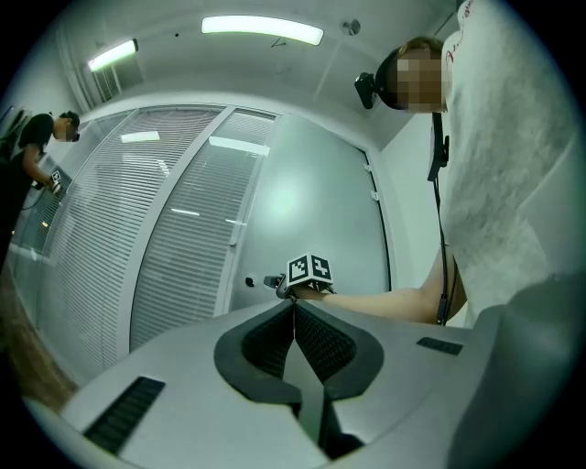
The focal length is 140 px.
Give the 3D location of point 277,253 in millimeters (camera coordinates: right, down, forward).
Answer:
(-69, 91, 597)

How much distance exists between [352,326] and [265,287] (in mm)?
520

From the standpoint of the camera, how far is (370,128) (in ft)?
4.938

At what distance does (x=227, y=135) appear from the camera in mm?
785

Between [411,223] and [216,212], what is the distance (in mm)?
1291

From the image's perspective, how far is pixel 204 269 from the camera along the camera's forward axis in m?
0.503

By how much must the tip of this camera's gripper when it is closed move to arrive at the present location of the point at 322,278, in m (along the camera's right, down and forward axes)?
(0.053, 0.042, 0.169)

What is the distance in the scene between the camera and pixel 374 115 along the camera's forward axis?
162.7 centimetres

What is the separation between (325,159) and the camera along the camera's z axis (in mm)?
917

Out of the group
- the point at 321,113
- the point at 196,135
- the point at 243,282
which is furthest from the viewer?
the point at 321,113

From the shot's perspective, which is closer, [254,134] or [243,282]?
[243,282]

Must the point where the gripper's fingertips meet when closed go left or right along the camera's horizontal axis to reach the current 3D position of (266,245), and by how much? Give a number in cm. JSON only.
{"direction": "left", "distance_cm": 12.5}

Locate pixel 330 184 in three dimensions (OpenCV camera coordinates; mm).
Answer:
(238, -305, 838)

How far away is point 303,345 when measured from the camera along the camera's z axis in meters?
0.092

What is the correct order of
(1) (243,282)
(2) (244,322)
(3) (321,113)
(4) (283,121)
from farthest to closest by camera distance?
(3) (321,113)
(4) (283,121)
(1) (243,282)
(2) (244,322)

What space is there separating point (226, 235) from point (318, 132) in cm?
113.0

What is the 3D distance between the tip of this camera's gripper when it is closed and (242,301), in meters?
0.489

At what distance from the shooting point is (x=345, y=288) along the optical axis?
63.0 centimetres

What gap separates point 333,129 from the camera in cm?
114.7

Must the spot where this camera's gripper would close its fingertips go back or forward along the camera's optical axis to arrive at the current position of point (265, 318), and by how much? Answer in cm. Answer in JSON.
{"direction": "back", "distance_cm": 3.3}

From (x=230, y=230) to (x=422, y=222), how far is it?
4.026 feet

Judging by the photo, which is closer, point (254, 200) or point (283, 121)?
point (254, 200)

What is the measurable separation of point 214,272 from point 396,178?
153.8 cm

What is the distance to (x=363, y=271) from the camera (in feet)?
2.268

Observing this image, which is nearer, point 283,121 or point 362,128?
point 283,121

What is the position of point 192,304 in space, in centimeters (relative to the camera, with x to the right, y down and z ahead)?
(-40.5, 29.0, 44.7)

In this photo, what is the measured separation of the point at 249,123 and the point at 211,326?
1259 mm
